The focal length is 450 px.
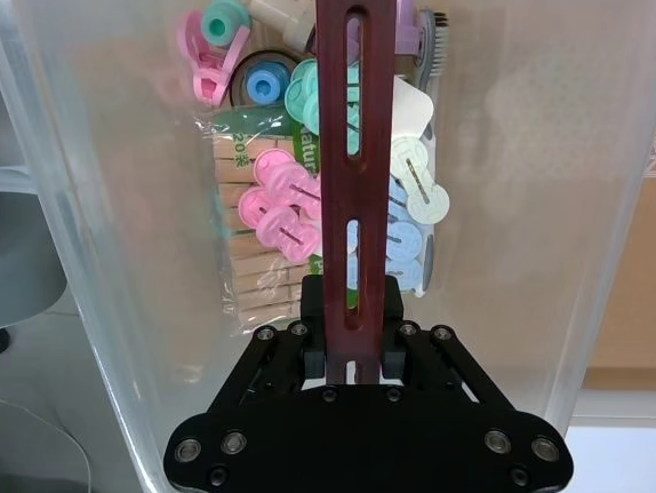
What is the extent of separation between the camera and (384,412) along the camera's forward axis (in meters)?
0.119

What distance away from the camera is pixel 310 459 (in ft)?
0.352

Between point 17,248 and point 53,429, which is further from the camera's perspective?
point 53,429

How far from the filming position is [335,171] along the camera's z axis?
132 mm

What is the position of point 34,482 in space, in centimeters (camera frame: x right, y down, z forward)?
(-95.8, 76.9, 143.6)

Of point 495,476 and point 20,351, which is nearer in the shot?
point 495,476

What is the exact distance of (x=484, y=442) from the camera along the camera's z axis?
111mm

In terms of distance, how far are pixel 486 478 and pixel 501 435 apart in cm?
1.4

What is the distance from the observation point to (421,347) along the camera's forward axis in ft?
0.493

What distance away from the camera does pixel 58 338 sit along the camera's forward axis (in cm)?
114.1

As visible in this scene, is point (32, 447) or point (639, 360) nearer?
point (639, 360)

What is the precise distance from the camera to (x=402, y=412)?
0.119 m

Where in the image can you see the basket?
[104,312]

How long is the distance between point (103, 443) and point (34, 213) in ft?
3.855

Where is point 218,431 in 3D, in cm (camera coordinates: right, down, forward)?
(-2.8, 4.7, 11.4)

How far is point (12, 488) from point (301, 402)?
6.110ft

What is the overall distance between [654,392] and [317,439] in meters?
0.456

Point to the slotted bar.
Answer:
[356, 140]

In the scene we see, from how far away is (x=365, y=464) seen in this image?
0.106 metres
